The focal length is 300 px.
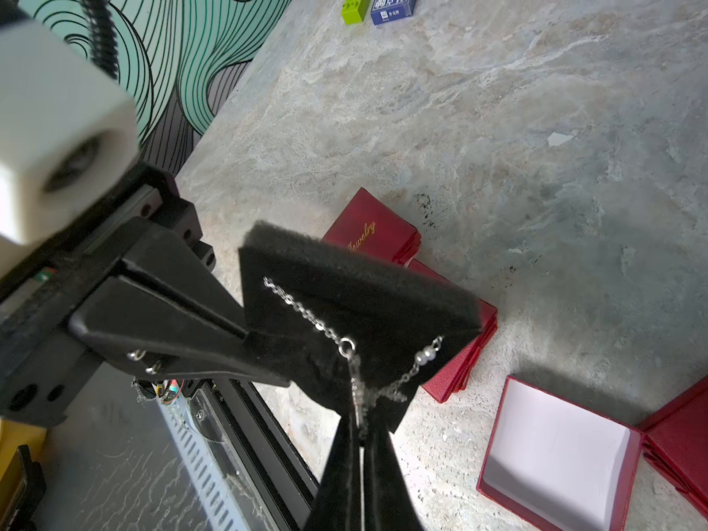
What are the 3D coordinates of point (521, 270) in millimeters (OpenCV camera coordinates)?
(152, 4, 269)

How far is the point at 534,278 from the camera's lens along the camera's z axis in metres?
0.26

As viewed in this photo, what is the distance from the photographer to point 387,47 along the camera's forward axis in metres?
0.42

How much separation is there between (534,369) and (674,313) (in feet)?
0.34

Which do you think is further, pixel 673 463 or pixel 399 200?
pixel 399 200

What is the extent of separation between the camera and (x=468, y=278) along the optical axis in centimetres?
28.7

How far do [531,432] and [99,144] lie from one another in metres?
0.30

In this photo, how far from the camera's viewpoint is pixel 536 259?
0.27 meters

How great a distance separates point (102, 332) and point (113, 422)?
1.531 feet

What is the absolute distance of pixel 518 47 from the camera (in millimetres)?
330

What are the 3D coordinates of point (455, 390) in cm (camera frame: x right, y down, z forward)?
(8.7, 9.9, 25.3)

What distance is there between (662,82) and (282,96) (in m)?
0.47

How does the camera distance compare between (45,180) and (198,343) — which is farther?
(198,343)

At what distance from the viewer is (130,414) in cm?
42.8

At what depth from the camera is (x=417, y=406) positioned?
275 mm

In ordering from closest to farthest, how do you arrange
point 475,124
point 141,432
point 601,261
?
point 601,261
point 475,124
point 141,432

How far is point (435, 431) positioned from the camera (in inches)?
10.38
